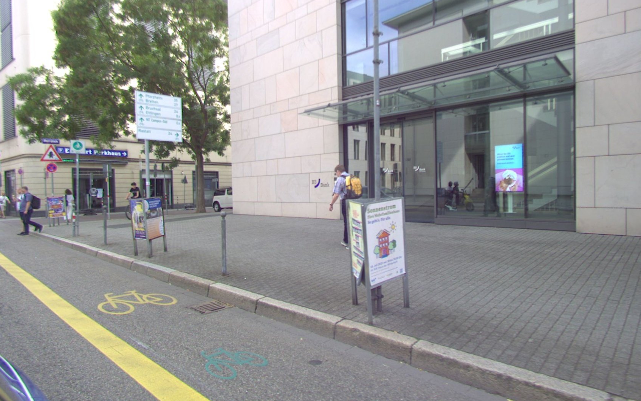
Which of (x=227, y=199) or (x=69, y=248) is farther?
(x=227, y=199)

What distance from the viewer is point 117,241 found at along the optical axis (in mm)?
11052

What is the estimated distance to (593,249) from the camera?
686 cm

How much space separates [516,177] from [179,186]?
1094 inches

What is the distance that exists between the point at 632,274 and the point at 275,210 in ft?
40.7

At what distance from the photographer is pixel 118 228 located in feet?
47.1

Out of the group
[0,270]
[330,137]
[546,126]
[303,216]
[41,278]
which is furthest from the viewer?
[546,126]

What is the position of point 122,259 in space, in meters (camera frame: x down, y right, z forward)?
(1.27, -4.39, 8.42)

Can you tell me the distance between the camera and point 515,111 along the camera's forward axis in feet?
83.4

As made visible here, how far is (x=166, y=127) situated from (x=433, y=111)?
24.3 feet

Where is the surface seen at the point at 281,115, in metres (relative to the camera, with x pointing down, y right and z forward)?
(-3.41, -1.60, 15.52)

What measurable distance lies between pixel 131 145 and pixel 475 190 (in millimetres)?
27803

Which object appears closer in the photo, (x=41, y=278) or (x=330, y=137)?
(x=41, y=278)

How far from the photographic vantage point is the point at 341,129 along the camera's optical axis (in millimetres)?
13509

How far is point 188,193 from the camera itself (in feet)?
116

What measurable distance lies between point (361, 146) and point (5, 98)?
3032 cm

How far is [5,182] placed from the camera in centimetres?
2980

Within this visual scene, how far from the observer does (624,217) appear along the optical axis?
8.08m

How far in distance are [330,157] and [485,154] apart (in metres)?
19.5

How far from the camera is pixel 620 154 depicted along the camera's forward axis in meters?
8.08

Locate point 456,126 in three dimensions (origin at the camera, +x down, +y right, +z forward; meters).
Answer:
(-5.62, 10.53, 29.25)

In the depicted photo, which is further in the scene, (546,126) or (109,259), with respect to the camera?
(546,126)

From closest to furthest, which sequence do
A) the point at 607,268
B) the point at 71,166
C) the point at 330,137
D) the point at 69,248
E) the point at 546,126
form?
the point at 607,268 < the point at 69,248 < the point at 330,137 < the point at 546,126 < the point at 71,166
